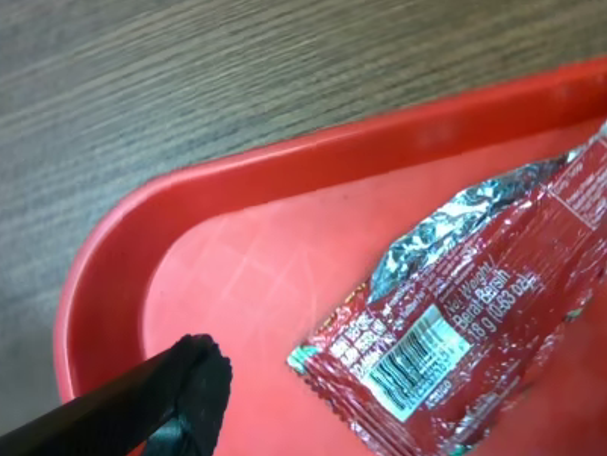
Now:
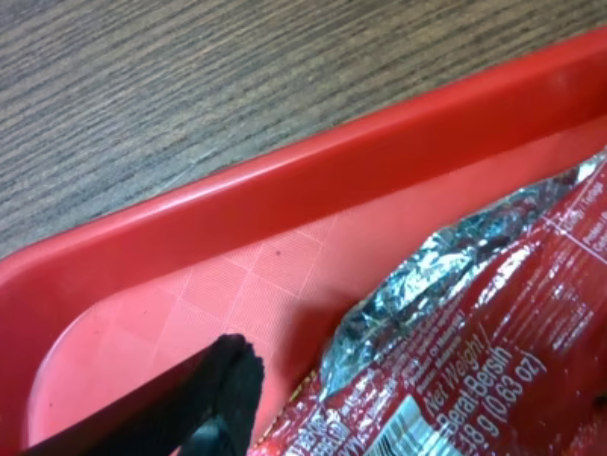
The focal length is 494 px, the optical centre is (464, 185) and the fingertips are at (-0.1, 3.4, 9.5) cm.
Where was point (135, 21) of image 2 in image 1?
[250, 17]
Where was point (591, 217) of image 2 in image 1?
[572, 186]
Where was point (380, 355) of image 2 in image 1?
[414, 274]
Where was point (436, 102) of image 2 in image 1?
[474, 99]
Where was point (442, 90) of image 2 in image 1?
[476, 91]
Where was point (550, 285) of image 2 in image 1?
[540, 230]
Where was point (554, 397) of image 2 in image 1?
[537, 306]
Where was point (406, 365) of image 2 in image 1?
[433, 282]
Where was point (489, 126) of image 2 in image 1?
[508, 119]
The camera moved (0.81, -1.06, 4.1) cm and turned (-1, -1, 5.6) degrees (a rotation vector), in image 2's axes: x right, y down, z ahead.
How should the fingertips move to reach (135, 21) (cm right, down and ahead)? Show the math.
Same point in image 1: (250, 17)
Lens distortion: small
Without the rotation = (250, 17) rotated by (1, 1, -5.6) degrees = (243, 30)
Parallax in x = 243 - 135 = 108 px
Pixels from centre = 243 - 464 = -221 px
Depth = (focal length · move right - pixels from centre · move ahead) / parallax = (494 · 0.81 - (-221) · 4.1) / 108 = (400.14 - (-906.1)) / 108 = 1306.24 / 108 = 12.1 cm
Right of the camera ≈ -8.2 cm
Down from the camera ≈ -4.1 cm
Offset = (right, down, depth) - fingertips = (-8.2, -4.1, 12.1) - (-0.1, 3.4, 9.5) = (-8.1, -7.5, 2.6) cm
If I closed now, would that point be between the fingertips? no
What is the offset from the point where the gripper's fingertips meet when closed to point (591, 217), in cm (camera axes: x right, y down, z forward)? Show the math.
Same point in image 1: (572, 186)
Lens distortion: small
Without the rotation = (572, 186) rotated by (1, 1, -5.6) degrees = (580, 166)
Parallax in y = 166 - 217 = -51 px
Pixels from centre = 166 - 185 = -19 px
Depth = (focal length · move down - pixels from centre · move ahead) / parallax = (494 · (-1.06) - (-19) · 4.1) / (-51) = (-523.64 - (-77.9)) / (-51) = -445.74 / (-51) = 8.7 cm
Right of the camera = (x - centre x) · depth / focal length = (591 - 464) · 8.7 / 494 = 2.2 cm
Down from the camera = (y - centre y) · depth / focal length = (217 - 185) · 8.7 / 494 = 0.6 cm
Offset = (right, down, depth) - fingertips = (2.2, 0.6, 8.7) - (-0.1, 3.4, 9.5) = (2.3, -2.8, -0.8) cm
If I closed now, would that point be between the fingertips? no
